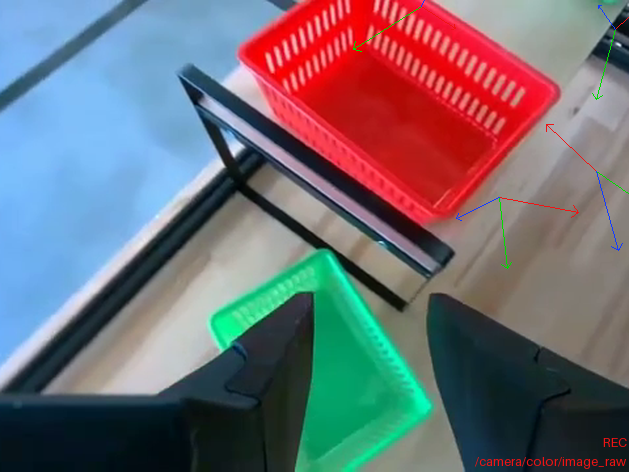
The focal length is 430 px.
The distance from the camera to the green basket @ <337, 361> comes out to 37.3 cm.
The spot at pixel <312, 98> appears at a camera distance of 31.5 cm.
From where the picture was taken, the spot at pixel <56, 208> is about 134.4 cm away.
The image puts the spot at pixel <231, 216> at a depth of 42.8 cm.
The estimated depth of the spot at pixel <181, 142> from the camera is 140.8 cm.
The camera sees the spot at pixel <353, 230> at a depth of 41.9 cm.
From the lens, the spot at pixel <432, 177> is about 28.2 cm away.
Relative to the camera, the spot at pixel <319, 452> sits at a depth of 34.7 cm.
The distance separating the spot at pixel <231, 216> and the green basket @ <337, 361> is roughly 17.4 cm.
